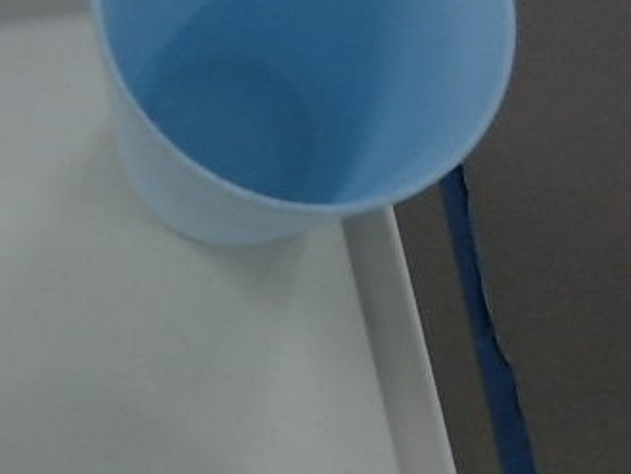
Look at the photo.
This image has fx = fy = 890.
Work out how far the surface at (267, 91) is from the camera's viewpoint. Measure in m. 0.235 metres.
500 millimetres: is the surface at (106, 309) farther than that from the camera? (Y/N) N.
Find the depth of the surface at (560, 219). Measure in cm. 26.3 centimetres.
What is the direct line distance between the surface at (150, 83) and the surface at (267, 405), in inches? 3.4 inches.
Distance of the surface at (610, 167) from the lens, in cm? 27.1 centimetres.
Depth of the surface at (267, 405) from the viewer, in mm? 224 millimetres.
